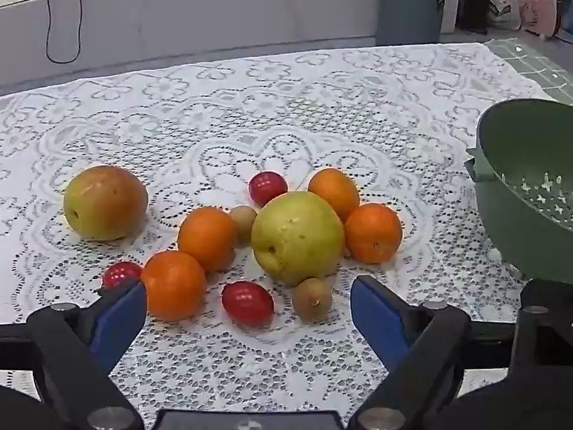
After a left-right flip of the image, is the green colander to the left or right of the tomato at (246, 302)? Answer: left
Taking min over x of the image's centre point and the green colander, which would be picked, the centre or the object? Answer: the centre
